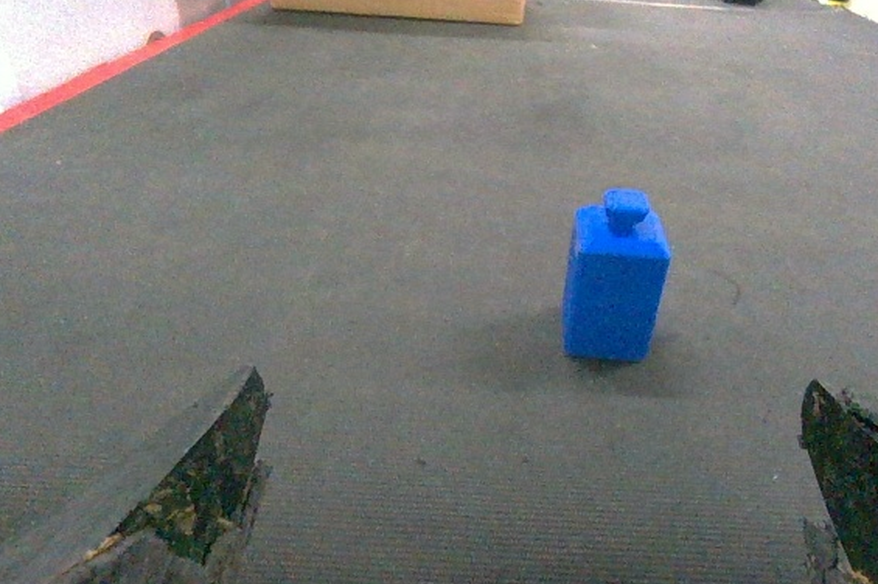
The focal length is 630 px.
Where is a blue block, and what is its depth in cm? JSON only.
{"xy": [616, 277], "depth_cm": 31.5}
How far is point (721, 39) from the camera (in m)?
1.13
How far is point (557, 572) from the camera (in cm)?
24.8
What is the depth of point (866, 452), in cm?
8.4
